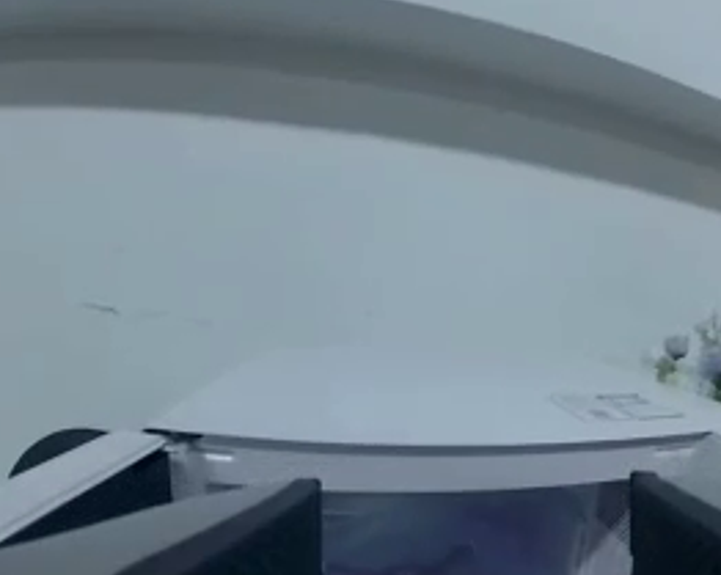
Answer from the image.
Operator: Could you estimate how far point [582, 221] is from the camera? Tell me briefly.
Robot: Roughly 69.4 centimeters from the viewpoint.
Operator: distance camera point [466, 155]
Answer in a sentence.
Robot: I'd estimate 70.0 centimeters.
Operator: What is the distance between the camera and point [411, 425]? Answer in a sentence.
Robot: The camera is 24.2 centimeters from point [411, 425].
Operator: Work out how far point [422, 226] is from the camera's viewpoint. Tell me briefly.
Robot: 69.5 centimeters.
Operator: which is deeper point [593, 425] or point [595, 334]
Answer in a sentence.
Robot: That would be point [595, 334].
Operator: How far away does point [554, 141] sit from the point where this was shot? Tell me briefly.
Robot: Maybe 70.0 centimeters.
